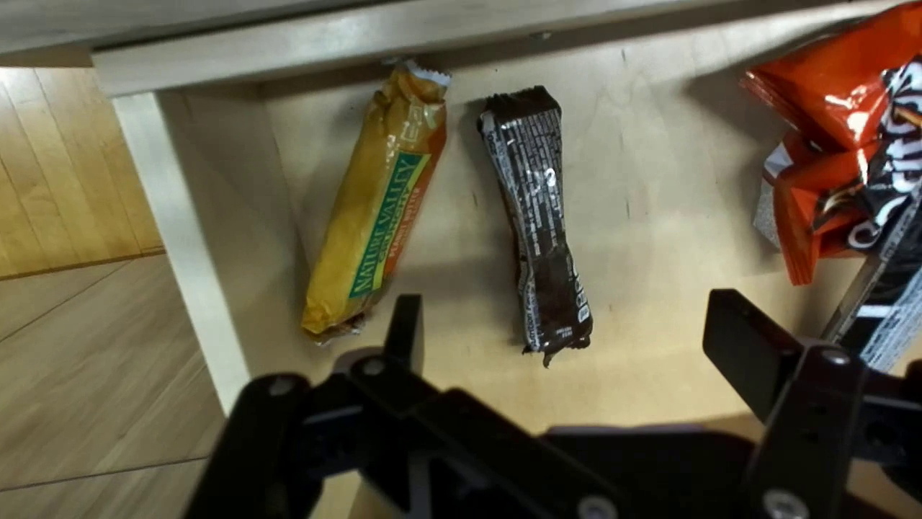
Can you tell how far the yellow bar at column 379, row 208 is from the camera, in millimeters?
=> 212 millimeters
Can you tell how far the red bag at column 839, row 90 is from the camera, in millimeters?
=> 194 millimeters
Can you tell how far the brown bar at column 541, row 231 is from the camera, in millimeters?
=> 200 millimeters
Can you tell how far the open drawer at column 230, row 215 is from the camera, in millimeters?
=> 183 millimeters
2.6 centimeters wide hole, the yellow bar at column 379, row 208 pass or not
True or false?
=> false
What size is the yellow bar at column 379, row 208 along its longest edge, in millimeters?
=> 125 millimeters
